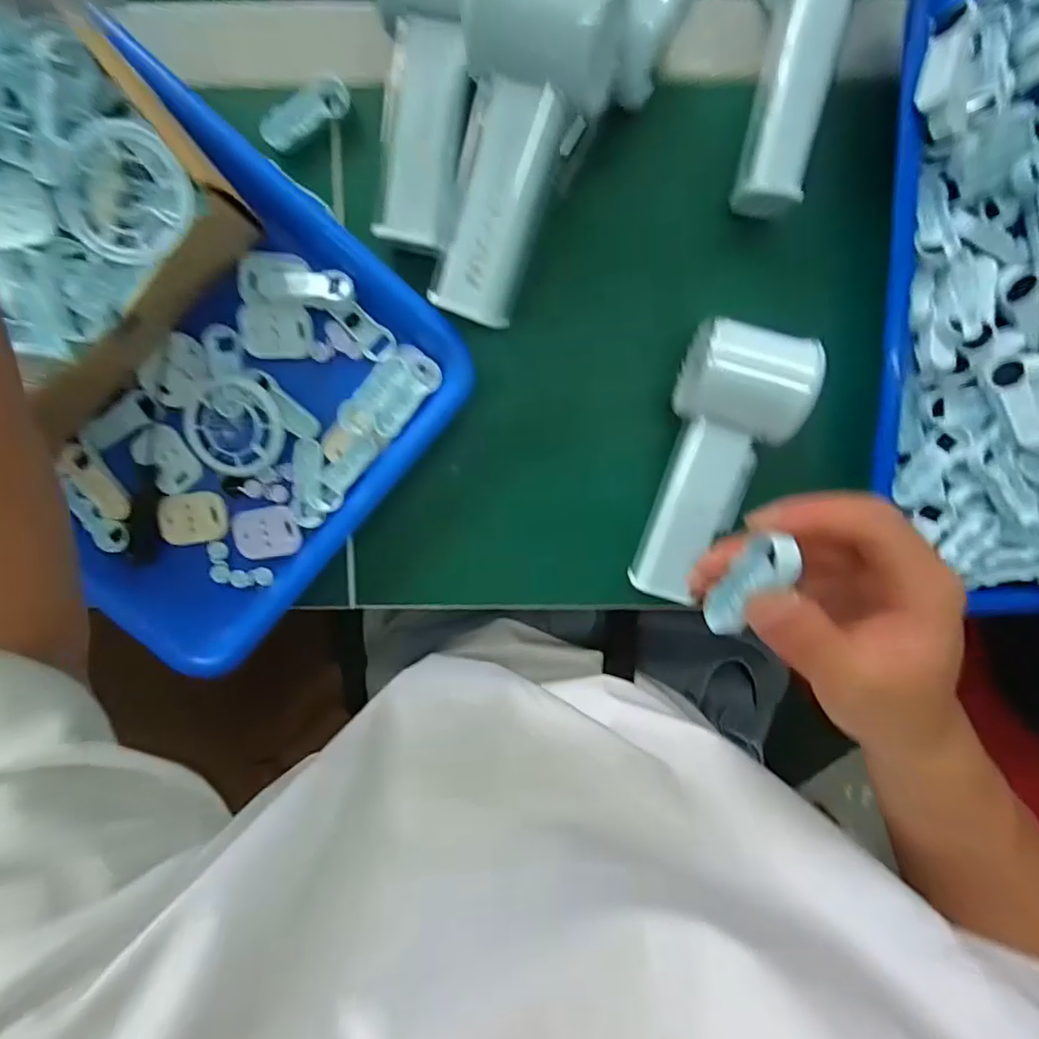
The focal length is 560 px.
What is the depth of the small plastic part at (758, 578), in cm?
20.9
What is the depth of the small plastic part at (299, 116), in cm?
30.6
